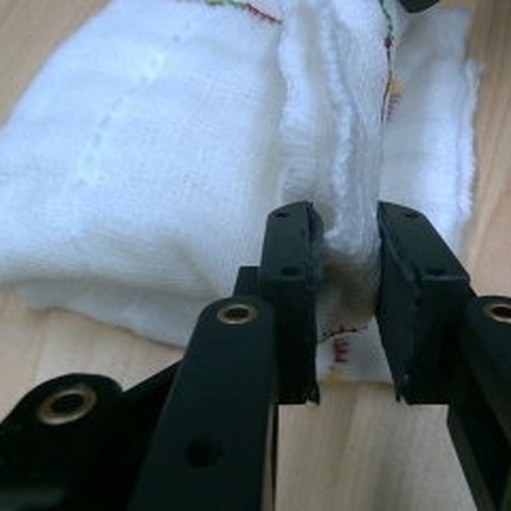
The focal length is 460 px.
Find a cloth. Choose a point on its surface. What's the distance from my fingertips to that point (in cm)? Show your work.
Where the fingertips would meet: pixel (352, 264), depth ≈ 11.2 cm
Cloth: pixel (209, 111), depth ≈ 12.7 cm
Ahead = object depth - fingertip depth = 12.7 - 11.2 = 1.5 cm
Right of the fingertips ≈ -3.8 cm
Down from the fingertips ≈ -4.2 cm
Distance = sqrt(ahead^2 + right^2 + down^2) = sqrt(1.5^2 + (-3.8)^2 + (-4.2)^2) = 5.9 cm
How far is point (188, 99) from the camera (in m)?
0.129
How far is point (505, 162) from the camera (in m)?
0.157
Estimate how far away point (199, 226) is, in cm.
11.4
